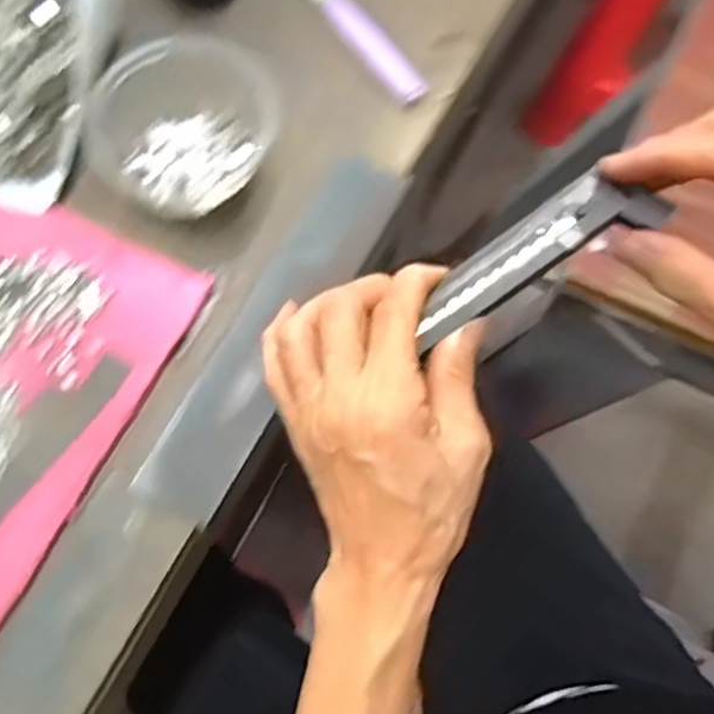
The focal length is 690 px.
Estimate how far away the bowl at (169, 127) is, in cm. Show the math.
Endpoints: (83, 130), (279, 129)
Actual size ≈ 11.8 cm
Size in pixels = √((279 - 83)² + (130 - 129)²) = 196 px
Distance = focal length · actual size / size in pixels = 690 · 11.8 / 196 = 41.5 cm
